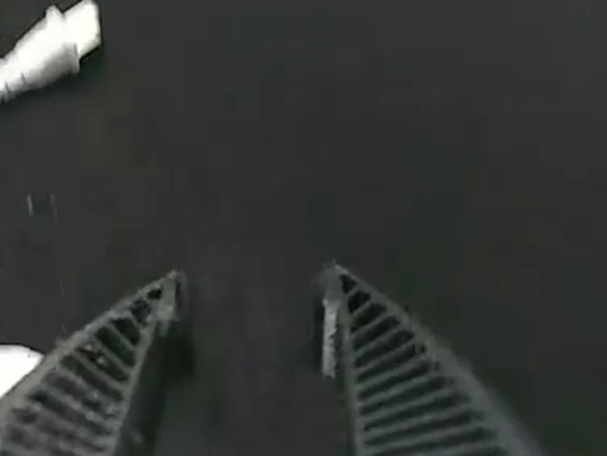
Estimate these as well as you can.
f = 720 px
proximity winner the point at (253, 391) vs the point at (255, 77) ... the point at (253, 391)
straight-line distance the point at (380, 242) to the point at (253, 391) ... 7.7 centimetres
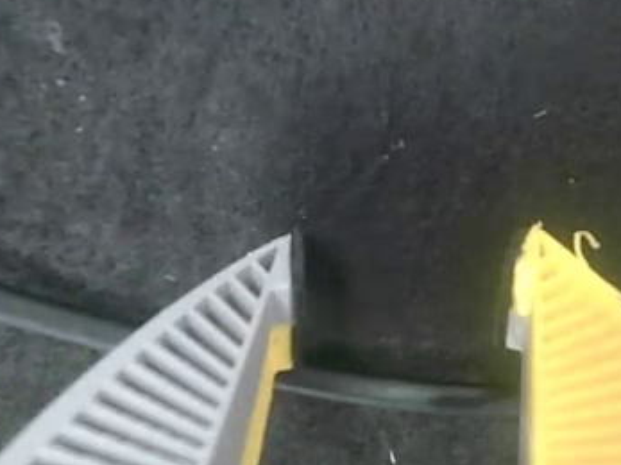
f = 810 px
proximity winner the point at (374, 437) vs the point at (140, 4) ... the point at (140, 4)
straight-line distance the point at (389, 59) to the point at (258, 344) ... 4.2 centimetres
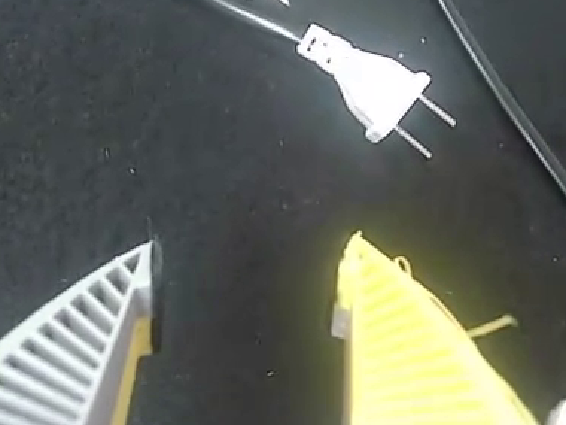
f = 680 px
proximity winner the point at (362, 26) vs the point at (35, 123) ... the point at (35, 123)
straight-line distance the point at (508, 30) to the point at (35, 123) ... 15.9 centimetres
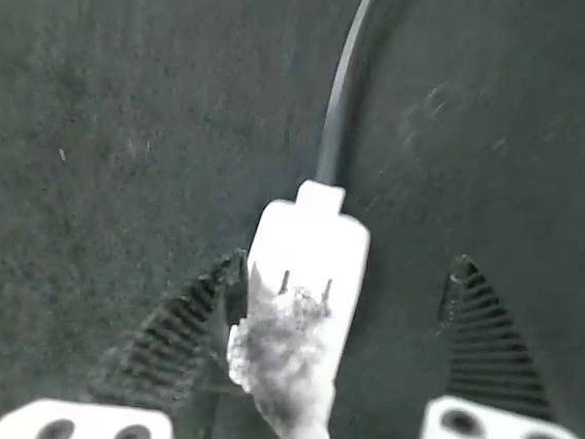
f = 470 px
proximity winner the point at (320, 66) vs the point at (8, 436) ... the point at (8, 436)
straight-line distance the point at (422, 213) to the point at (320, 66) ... 5.2 centimetres
